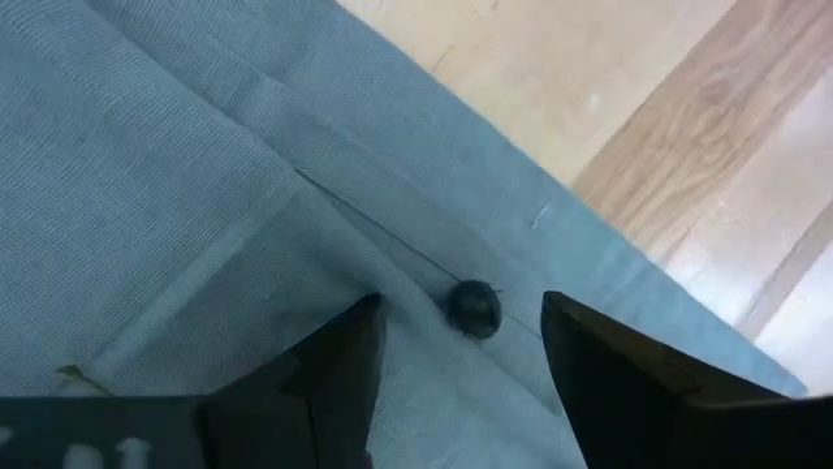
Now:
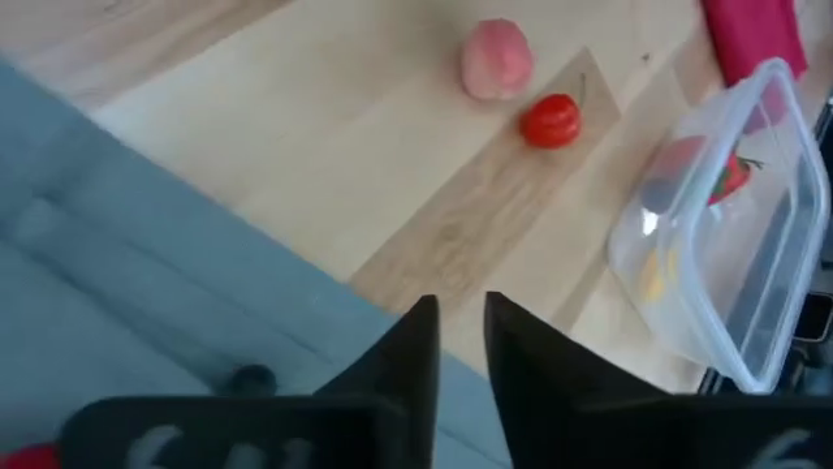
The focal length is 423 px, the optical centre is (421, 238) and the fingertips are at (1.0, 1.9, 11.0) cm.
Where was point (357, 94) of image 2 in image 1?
out of view
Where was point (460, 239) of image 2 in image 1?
[726, 101]
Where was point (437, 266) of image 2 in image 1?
[697, 136]
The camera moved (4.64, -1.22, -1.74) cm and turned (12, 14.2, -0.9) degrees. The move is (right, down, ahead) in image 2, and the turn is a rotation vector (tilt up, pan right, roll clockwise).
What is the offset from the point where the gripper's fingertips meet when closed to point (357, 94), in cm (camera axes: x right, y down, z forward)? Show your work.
Match in image 1: out of view, so can't triangulate
Depth ~ 15.7 cm
Right of the camera = (x - centre x) * depth / focal length = (357 - 421) * 15.7 / 423 = -2.4 cm
Down from the camera = (y - centre y) * depth / focal length = (94 - 238) * 15.7 / 423 = -5.3 cm
From the fingertips = (right, down, depth) - fingertips = (-2.4, -5.3, 15.7) - (1.0, 1.9, 11.0) = (-3.4, -7.2, 4.7) cm
Between the fingers? no
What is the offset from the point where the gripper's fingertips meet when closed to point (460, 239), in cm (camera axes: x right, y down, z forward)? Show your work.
Match in image 1: (726, 101)
Lens distortion: small
Without the rotation = (726, 101) rotated by (-12, -14.2, 0.9) degrees = (581, 208)
Parallax in x = 581 - 460 = 121 px
Pixels from centre = 581 - 421 = 160 px
Depth = (focal length * move right - pixels from centre * move ahead) / parallax = (423 * 4.64 - 160 * (-1.74)) / 121 = (1962.72 - (-278.4)) / 121 = 2241.12 / 121 = 18.5 cm
Right of the camera = (x - centre x) * depth / focal length = (460 - 421) * 18.5 / 423 = 1.7 cm
Down from the camera = (y - centre y) * depth / focal length = (239 - 238) * 18.5 / 423 = 0.0 cm
From the fingertips = (right, down, depth) - fingertips = (1.7, 0.0, 18.5) - (1.0, 1.9, 11.0) = (0.7, -1.9, 7.5) cm
Between the fingers? no
